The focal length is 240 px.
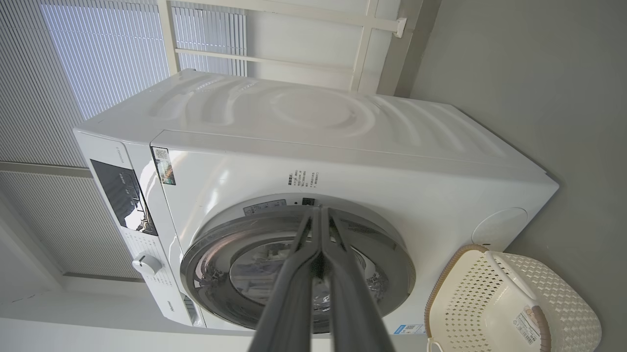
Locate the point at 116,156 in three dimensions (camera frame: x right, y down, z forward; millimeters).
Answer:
(-290, -30, 350)

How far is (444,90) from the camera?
757mm

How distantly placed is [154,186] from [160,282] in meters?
0.29

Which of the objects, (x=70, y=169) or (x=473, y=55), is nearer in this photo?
(x=473, y=55)

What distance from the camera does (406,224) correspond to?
16.89 inches

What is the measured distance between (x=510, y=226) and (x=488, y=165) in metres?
0.14

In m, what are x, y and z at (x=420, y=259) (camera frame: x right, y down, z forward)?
(0.223, 0.173, 0.495)

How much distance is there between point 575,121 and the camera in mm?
387

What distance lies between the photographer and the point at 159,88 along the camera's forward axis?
50.2cm

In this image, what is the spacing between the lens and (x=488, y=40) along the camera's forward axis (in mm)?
586

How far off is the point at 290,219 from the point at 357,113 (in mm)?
291

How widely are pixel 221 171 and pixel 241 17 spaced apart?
2.850 ft

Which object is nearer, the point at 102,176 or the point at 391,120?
the point at 102,176

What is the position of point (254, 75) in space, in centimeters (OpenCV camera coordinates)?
(-25.6, -45.1, 106.1)

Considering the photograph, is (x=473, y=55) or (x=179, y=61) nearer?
(x=473, y=55)

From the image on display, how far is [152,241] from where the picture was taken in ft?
1.50

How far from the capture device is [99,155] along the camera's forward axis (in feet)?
1.15

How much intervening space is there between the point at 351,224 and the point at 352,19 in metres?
0.88

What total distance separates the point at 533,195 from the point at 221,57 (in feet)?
3.68

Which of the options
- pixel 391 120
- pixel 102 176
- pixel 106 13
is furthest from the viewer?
pixel 106 13

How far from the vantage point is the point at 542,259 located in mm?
426

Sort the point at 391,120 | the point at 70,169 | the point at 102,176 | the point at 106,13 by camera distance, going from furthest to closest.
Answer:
the point at 70,169 > the point at 106,13 > the point at 391,120 > the point at 102,176

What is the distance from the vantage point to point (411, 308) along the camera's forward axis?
24.29 inches
